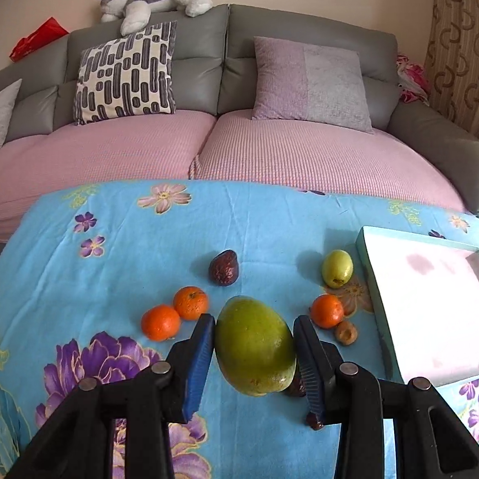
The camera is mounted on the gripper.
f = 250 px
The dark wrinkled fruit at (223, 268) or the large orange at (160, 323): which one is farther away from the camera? dark wrinkled fruit
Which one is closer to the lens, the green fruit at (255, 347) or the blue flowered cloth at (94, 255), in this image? green fruit
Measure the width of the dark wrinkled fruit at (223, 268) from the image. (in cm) 3.2
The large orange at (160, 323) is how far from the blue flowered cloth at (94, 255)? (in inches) 6.2
